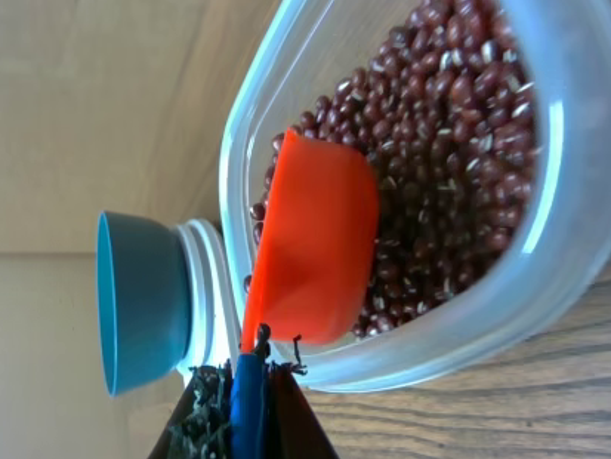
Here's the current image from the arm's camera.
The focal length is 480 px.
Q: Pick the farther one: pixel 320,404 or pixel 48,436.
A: Pixel 48,436
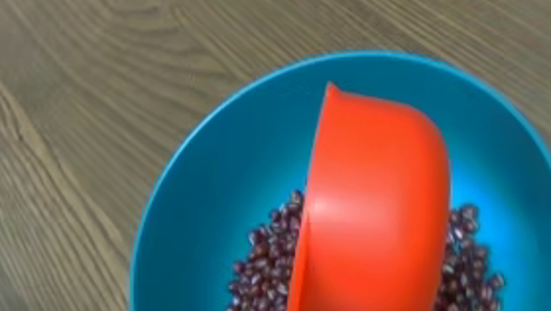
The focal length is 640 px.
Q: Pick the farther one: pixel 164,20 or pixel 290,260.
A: Pixel 164,20
